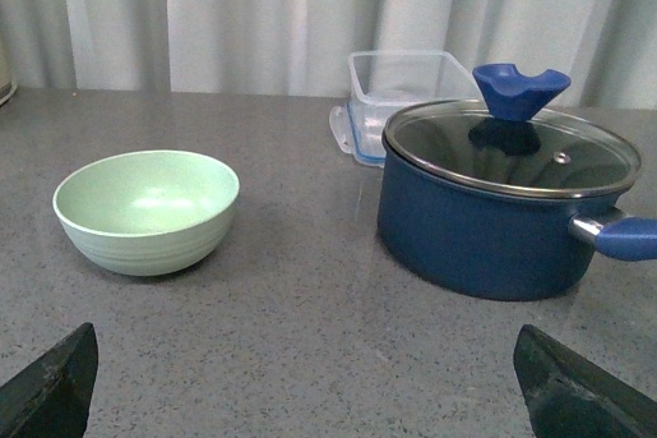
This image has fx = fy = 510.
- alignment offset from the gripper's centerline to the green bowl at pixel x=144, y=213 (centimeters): left 10 and down 14
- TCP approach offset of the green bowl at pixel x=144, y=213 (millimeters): 300
